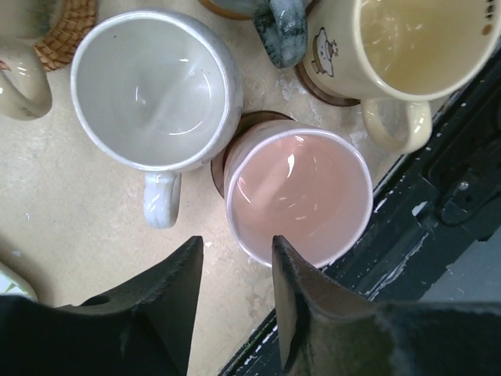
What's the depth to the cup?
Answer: 25.6 cm.
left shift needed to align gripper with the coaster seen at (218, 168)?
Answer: Yes.
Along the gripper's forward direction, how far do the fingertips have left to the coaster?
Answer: 10.4 cm.
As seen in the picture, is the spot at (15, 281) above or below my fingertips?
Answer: Below.
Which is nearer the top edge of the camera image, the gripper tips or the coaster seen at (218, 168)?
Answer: The coaster seen at (218, 168).
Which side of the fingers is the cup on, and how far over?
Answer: Right by 4.6 cm.
